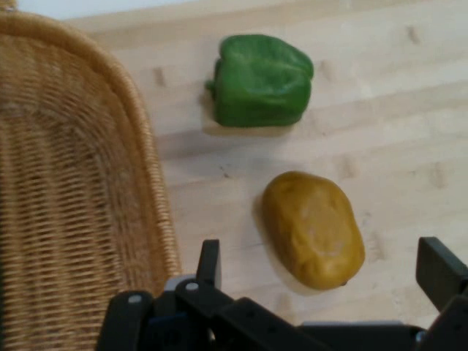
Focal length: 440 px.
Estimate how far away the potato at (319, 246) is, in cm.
33.0
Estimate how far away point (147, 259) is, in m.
0.34
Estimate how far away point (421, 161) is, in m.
0.40
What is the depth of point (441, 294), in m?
0.15
